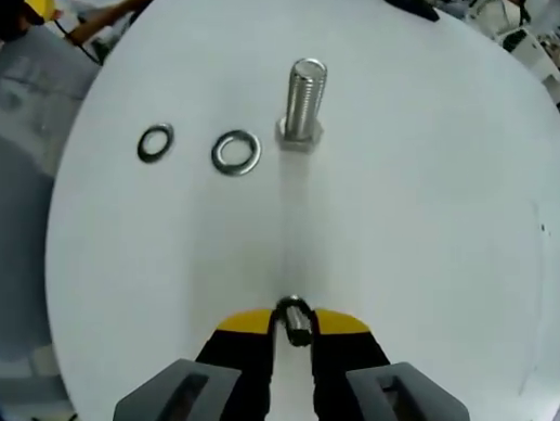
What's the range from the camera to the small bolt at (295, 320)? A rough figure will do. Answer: 0.12 meters
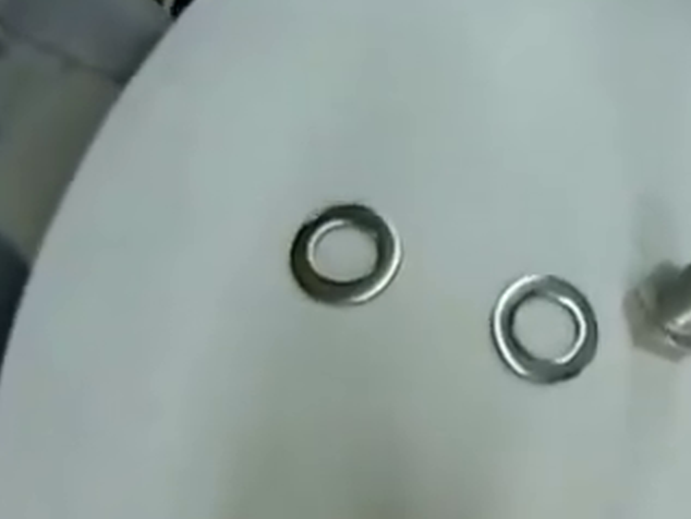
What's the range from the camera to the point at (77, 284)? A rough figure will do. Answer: 0.16 meters
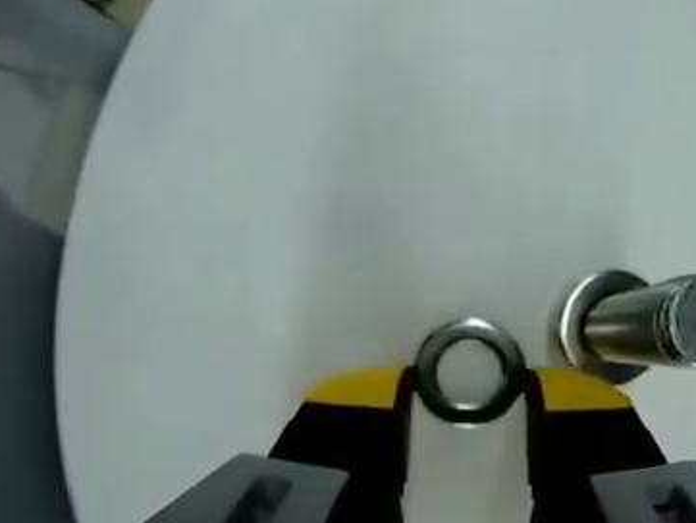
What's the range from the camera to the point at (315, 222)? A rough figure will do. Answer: 0.14 meters
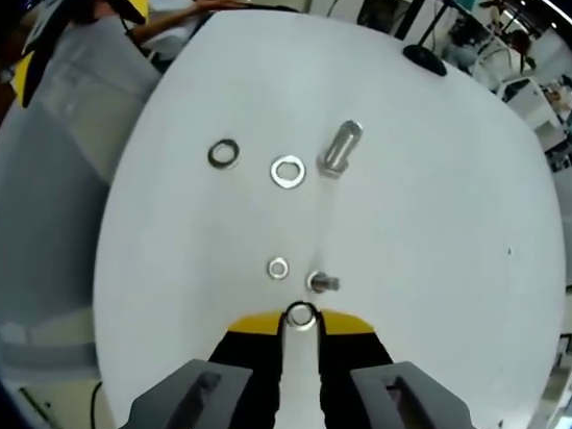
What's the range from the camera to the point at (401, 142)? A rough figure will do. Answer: 0.25 meters
